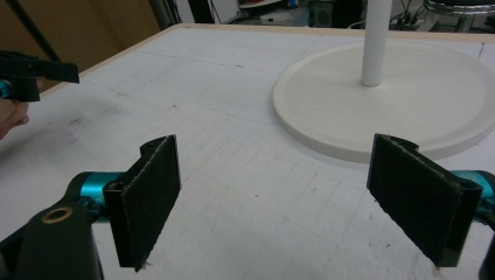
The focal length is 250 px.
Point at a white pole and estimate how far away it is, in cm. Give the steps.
Location: (378, 12)
Edge pixels: (364, 41), (386, 44)
Apparent span = √((386 − 364)² + (44 − 41)²) = 22 px
Real span ≈ 1.9 cm
Distance from the camera = focal length × real span ÷ apparent span = 250 × 1.9 ÷ 22 = 21.6 cm
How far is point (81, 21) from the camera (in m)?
1.63
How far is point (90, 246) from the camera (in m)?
0.05
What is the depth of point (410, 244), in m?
0.15
